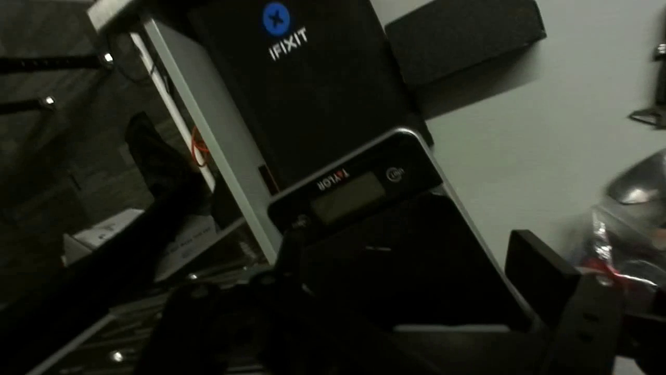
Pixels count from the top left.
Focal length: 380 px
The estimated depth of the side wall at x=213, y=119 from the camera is 0.317 metres.
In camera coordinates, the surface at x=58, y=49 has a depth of 1.558 metres.
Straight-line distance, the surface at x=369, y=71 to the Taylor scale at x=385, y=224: 0.116 metres.
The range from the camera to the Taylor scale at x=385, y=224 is 0.300 metres.
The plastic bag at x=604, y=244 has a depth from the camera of 0.259 metres.
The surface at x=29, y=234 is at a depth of 2.193 metres.
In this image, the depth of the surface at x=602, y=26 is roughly 0.233 metres.
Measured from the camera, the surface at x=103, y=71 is 1.505 metres away.
